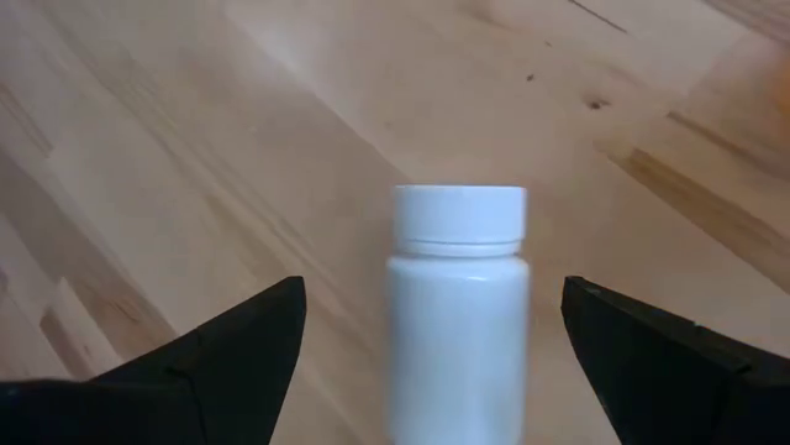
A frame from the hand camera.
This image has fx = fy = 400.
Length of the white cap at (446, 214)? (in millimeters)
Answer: 34
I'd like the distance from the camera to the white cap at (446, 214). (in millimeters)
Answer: 97
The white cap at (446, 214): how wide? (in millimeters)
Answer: 14
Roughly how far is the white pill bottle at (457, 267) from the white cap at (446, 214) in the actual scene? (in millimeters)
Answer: 13
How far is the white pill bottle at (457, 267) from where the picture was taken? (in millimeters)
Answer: 95
